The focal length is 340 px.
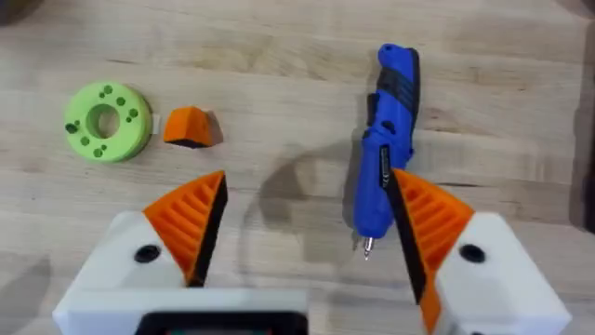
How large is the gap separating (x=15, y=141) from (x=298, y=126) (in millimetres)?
325

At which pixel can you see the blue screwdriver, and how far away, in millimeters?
[383,140], 347 millimeters

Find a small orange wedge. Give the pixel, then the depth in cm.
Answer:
[189,126], 31.4 cm

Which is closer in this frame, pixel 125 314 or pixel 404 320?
pixel 125 314

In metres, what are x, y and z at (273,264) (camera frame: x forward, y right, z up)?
(0.384, -0.031, -0.116)

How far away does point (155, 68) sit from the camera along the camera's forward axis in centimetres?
39.1

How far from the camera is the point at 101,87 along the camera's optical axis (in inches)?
14.56

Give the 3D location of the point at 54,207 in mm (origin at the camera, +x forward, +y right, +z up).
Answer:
(387, -281, -51)

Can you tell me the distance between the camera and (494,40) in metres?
0.39

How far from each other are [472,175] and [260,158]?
0.793 ft

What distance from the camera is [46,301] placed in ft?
1.26

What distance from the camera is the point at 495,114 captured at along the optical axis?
38.9 centimetres

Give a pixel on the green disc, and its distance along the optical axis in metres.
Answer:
(106, 121), 0.386 metres

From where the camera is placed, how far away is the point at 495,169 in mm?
387

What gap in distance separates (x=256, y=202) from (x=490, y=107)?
28.9 centimetres

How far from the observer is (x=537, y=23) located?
0.39 metres

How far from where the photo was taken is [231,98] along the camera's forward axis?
1.279 ft

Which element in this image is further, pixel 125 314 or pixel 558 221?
pixel 558 221

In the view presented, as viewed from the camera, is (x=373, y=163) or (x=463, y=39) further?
(x=463, y=39)

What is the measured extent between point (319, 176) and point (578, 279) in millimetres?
315
